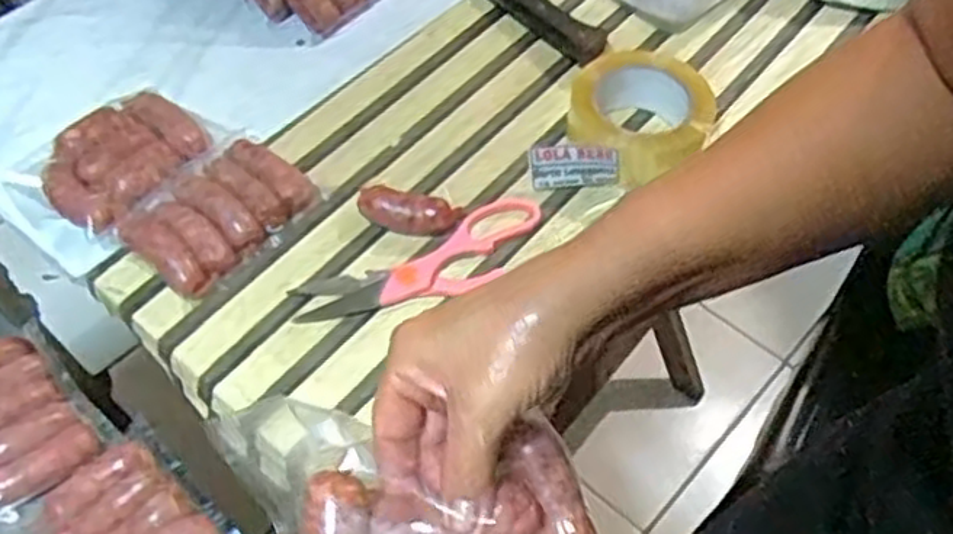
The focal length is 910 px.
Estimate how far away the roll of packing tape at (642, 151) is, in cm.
74.3
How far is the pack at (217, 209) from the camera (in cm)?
69.3
